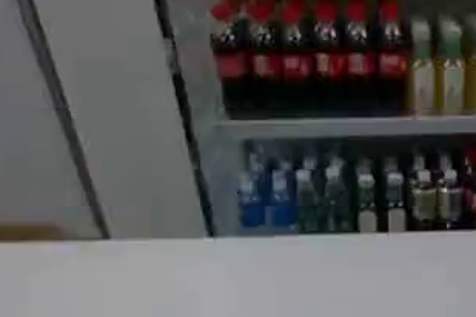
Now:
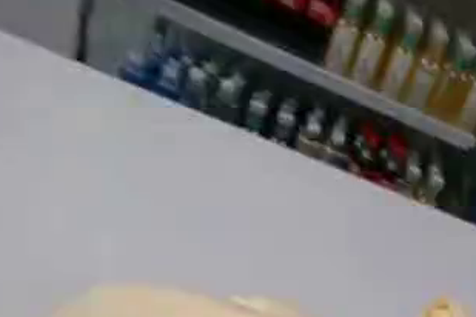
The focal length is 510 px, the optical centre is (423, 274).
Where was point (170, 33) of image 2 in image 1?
[260, 149]
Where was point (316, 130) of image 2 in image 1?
[426, 177]
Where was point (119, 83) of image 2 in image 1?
[299, 239]
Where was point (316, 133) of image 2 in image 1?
[427, 180]
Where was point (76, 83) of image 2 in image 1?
[269, 260]
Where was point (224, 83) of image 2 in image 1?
[327, 172]
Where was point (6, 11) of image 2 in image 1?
[125, 190]
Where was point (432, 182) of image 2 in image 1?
out of view
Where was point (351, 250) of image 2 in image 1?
out of view
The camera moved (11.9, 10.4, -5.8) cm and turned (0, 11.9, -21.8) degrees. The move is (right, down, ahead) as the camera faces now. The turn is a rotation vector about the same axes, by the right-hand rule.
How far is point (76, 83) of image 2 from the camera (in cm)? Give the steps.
Same point in image 1: (269, 260)
Lens distortion: too large to triangulate
Depth by eye: about 49.4 cm
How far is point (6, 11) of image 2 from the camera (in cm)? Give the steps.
Same point in image 1: (125, 190)
Lens distortion: small
Without the rotation = (125, 190) rotated by (0, -11.9, 21.8) degrees = (29, 35)
Disparity in y = 35 - 11 = 24 px
Pixels from centre = 35 - 274 = -239 px
Depth = (focal length * move down - pixels from centre * move ahead) / disparity = (510 * 10.4 - (-239) * (-5.8)) / 24 = (5304 - 1386.2) / 24 = 3917.8 / 24 = 163.2 cm
